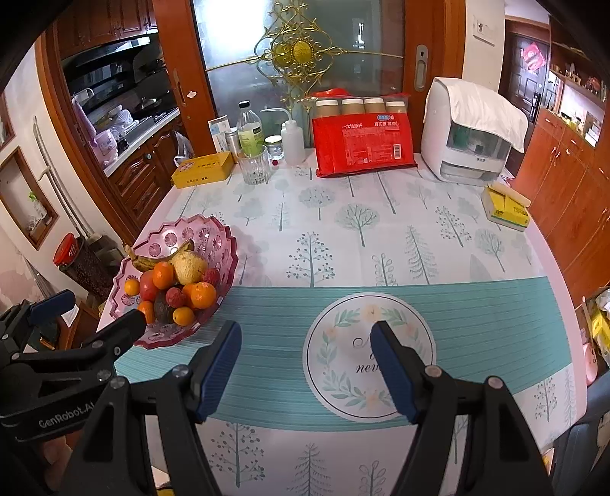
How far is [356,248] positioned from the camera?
43.3 cm

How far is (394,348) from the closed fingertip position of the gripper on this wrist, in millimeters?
51

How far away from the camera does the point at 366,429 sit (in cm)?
24.8

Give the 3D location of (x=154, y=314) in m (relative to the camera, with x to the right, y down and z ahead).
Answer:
(-0.257, 0.088, 0.328)

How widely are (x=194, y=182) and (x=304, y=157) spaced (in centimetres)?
34.2

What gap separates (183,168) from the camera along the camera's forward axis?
61.5 cm

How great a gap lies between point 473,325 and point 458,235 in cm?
21.3

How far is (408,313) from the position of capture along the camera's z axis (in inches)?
13.67

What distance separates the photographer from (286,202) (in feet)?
1.740

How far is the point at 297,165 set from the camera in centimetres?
63.2

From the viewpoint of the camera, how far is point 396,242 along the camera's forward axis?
43.5 cm

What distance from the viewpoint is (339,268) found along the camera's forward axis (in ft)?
1.344

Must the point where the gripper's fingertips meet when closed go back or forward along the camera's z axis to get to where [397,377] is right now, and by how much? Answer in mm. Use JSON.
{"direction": "back", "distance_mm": 43}

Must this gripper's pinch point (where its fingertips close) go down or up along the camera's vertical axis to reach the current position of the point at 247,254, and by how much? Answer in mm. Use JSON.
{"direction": "up", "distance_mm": 52}

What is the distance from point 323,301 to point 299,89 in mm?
622

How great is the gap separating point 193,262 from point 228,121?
1.765 feet

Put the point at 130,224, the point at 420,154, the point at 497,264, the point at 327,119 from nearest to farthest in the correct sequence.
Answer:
the point at 497,264
the point at 327,119
the point at 420,154
the point at 130,224

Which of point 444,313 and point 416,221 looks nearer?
point 444,313

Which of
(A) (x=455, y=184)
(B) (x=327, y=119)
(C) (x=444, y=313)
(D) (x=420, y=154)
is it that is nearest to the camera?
(C) (x=444, y=313)

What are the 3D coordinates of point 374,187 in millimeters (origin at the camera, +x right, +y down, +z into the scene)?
(172, -188, 546)

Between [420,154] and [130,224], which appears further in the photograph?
[130,224]

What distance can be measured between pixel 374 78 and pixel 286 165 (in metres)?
0.402

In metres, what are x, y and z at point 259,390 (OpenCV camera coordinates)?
(-0.066, 0.183, 0.294)

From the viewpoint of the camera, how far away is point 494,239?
42.1 cm

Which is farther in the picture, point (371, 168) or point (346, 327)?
point (371, 168)

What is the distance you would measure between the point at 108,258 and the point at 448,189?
1799mm

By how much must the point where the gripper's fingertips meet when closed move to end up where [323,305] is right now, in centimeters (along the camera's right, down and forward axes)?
(2.7, 3.3, 24.0)
